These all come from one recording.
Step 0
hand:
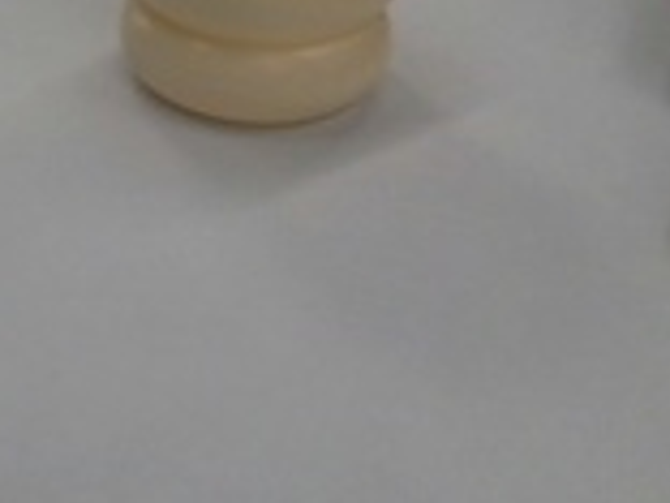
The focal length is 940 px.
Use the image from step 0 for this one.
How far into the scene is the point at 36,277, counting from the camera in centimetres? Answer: 26.3 cm.
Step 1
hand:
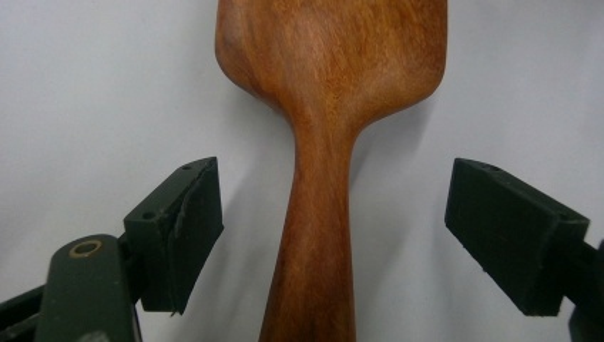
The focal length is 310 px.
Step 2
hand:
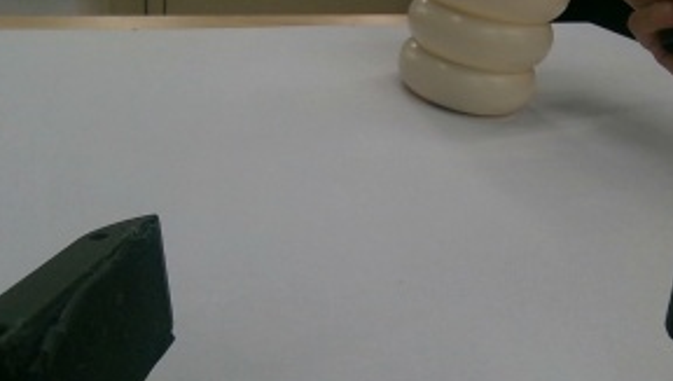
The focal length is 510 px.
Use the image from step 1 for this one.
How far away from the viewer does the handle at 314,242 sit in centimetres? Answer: 9.1 cm.
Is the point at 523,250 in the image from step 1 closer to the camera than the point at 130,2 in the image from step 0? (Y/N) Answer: Y.
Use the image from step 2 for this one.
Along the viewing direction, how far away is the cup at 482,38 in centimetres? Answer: 32.8 cm.
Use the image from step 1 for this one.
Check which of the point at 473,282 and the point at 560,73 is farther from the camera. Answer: The point at 560,73.
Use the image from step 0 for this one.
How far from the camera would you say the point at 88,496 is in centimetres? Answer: 21.0 cm.
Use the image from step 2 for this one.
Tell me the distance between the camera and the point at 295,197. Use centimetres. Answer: 24.4 cm.
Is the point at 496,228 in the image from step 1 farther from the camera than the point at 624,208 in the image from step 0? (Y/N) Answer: N.
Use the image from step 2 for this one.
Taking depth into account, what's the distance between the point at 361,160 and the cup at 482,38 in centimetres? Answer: 12.3 cm.
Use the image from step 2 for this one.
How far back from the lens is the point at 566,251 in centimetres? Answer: 23.7 cm.
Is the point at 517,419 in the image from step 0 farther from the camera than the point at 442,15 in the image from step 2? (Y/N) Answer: N.
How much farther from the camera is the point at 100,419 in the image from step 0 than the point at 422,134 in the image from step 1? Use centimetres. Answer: 9.4 cm.
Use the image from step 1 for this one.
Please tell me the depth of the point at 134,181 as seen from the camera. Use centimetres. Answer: 11.7 cm.
